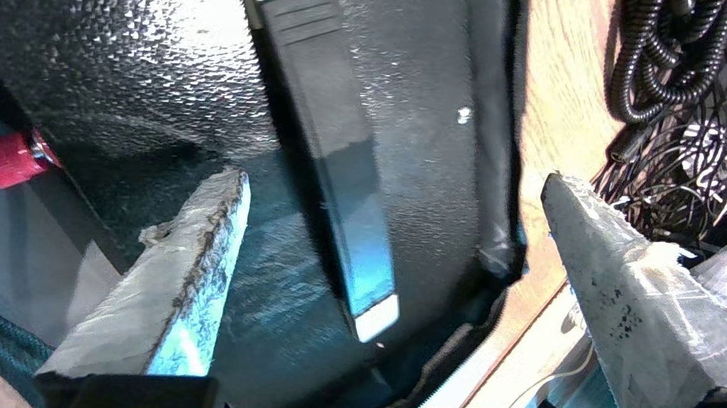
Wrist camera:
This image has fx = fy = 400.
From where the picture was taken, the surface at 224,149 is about twenty-four centimetres away.
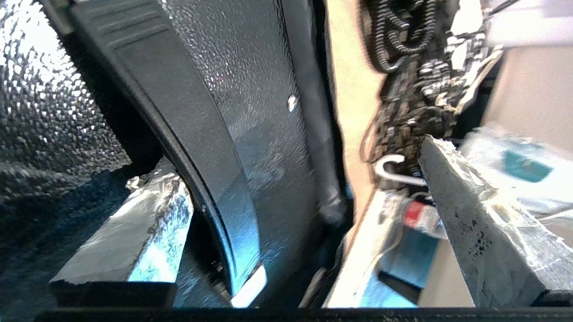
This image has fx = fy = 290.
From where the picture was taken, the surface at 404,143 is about sixty-two centimetres away.
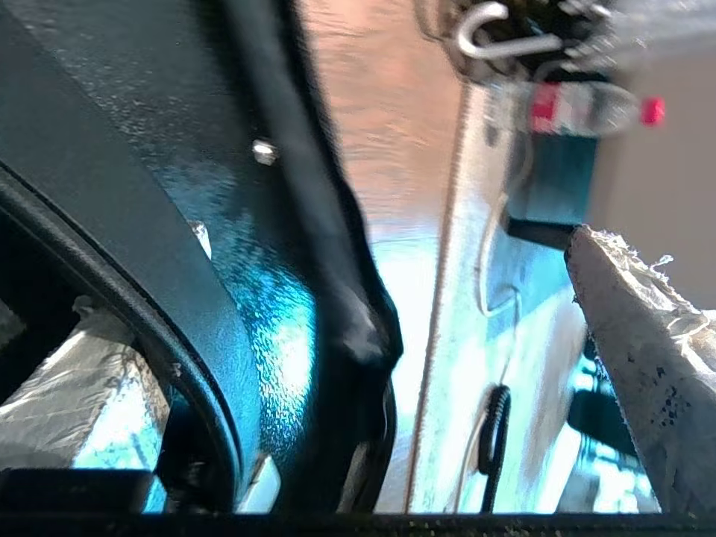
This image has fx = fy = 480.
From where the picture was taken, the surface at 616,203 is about sixty-eight centimetres away.
